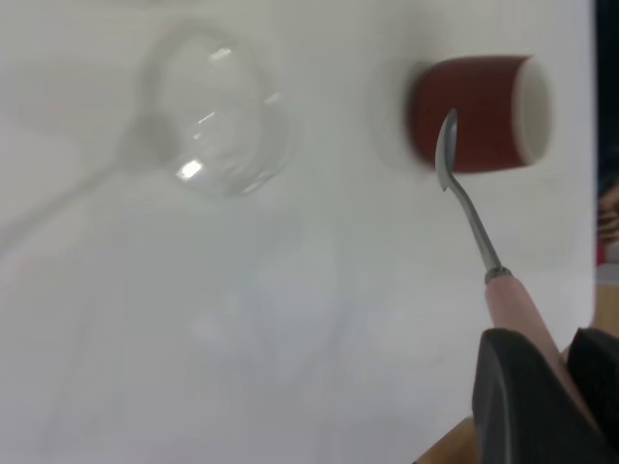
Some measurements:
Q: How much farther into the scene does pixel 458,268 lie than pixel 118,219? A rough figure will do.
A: About 27 cm
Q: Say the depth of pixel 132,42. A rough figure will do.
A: About 28 cm
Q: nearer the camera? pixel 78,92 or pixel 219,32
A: Pixel 78,92
